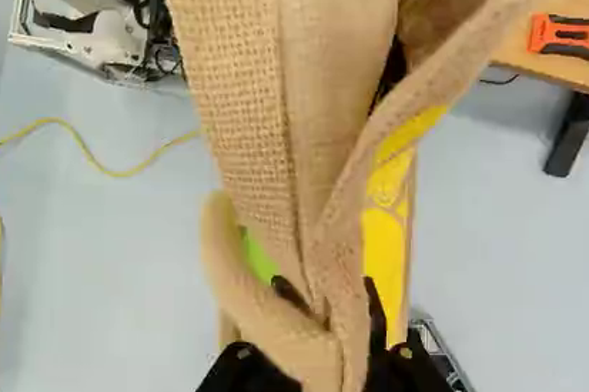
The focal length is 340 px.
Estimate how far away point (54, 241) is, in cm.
126.9
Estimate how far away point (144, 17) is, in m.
0.739
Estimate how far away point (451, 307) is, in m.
1.163
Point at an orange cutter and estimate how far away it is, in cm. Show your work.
Position in the image: (584, 37)
Endpoints: (573, 56), (576, 19)
Size in pixels = √((576 - 573)² + (56 - 19)²) = 37 px
Actual size ≈ 4.6 cm
Distance = focal length · actual size / size in pixels = 340 · 4.6 / 37 = 42.3 cm
